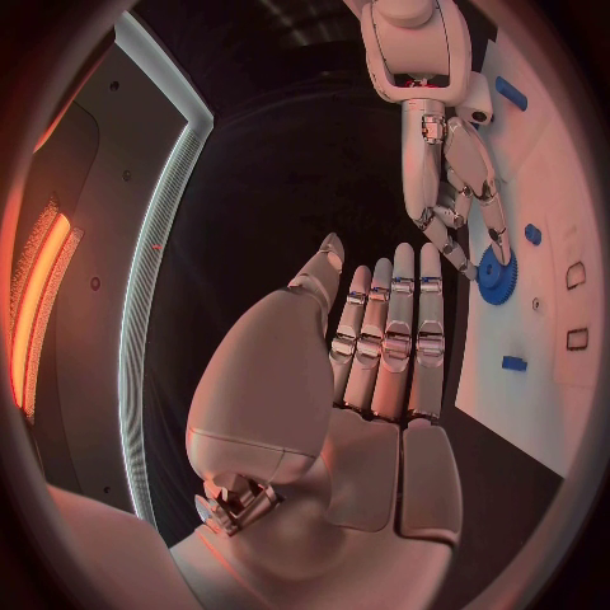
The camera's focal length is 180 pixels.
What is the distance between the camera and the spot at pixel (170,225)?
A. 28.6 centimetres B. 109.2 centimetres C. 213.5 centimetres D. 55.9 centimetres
B.
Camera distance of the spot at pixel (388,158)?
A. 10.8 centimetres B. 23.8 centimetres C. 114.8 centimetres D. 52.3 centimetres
D.
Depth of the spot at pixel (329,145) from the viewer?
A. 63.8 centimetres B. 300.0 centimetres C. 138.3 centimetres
A.
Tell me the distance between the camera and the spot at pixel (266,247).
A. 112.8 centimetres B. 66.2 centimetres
B.
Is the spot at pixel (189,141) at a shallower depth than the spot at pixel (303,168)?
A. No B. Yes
A.
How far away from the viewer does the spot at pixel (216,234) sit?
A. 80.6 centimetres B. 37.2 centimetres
A.
